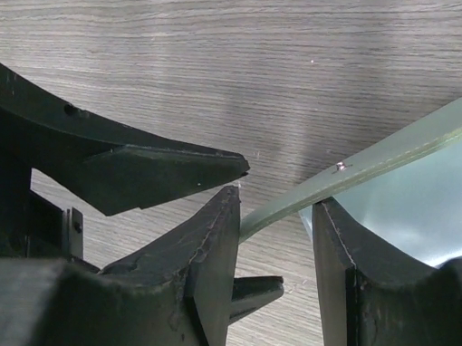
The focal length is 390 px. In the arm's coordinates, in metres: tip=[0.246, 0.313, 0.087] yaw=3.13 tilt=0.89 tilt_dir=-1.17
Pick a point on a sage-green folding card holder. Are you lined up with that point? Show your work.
Sage-green folding card holder: at (431, 187)
Going straight down, the gripper lands at: (338, 176)
Gap right in the image ≈ 0.049 m
Gap up in the image ≈ -0.001 m
Image right, in the arm's axes = (cos(yaw), sin(yaw)) = (cos(3.13), sin(3.13)) = (-1.000, 0.012)
Image up, in the arm's axes = (-sin(yaw), cos(yaw)) = (-0.012, -1.000)
Move = gap right × image right + gap up × image up = 0.049 × (-1.000, 0.012) + (-0.001) × (-0.012, -1.000) = (-0.049, 0.002) m
Goal = tip + move = (0.246, 0.313) + (-0.049, 0.002) = (0.197, 0.315) m
Distance to move = √((-0.049)² + 0.002²) = 0.049 m
Lined up (within 0.02 m)? 0.049 ≥ 0.02, so no
